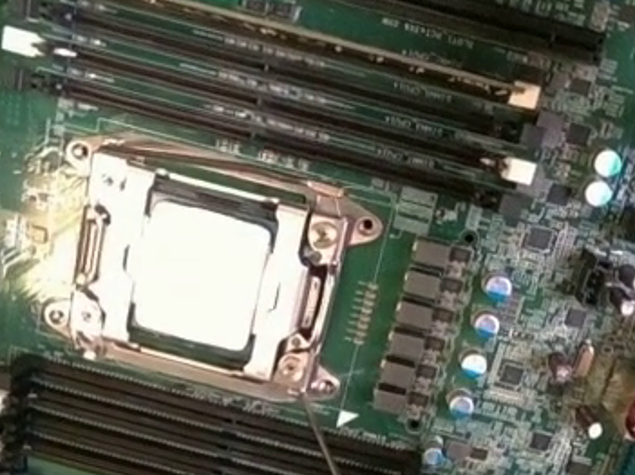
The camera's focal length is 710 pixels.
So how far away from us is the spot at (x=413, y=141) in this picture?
0.218 meters
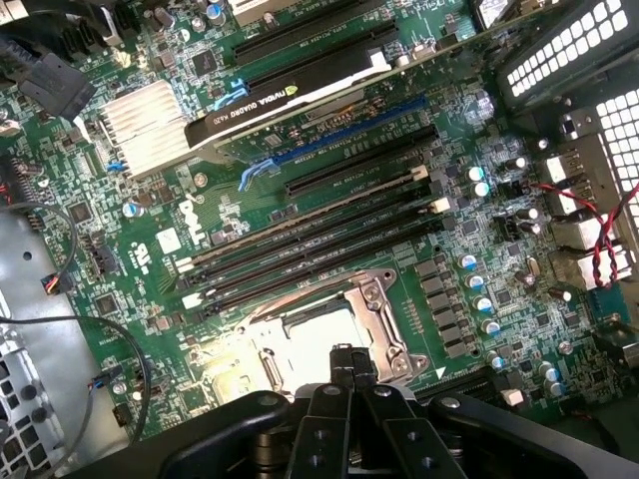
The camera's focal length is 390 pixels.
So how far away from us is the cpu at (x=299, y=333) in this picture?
0.229 meters
